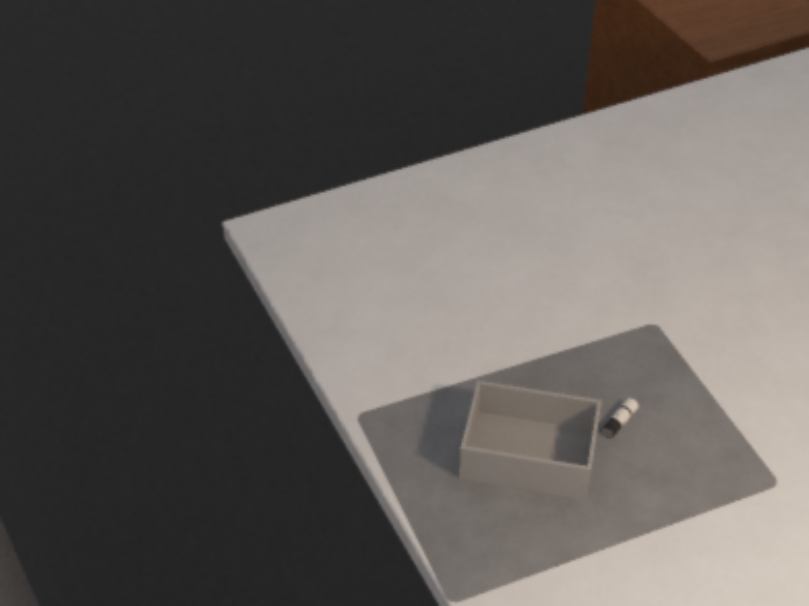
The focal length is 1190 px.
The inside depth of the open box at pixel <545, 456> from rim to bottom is 1.7 inches.
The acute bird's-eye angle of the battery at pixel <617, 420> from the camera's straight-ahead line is 38°.
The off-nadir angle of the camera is 46°.
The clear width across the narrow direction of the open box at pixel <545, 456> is 3.2 inches.
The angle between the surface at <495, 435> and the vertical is 90°.
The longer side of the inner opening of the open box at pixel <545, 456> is 4.6 inches.
